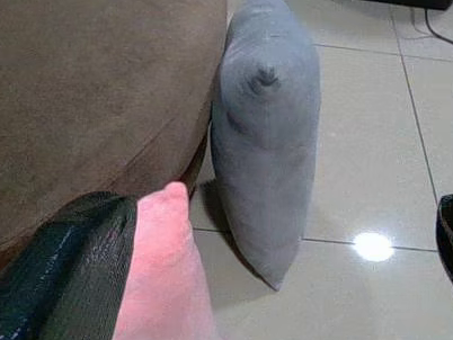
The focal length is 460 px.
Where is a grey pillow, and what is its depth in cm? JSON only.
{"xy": [265, 127], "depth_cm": 53.9}
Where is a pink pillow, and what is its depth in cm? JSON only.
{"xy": [157, 319], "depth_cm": 40.8}
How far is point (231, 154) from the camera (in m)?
0.593
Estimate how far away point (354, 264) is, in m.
0.781
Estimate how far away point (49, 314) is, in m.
0.062
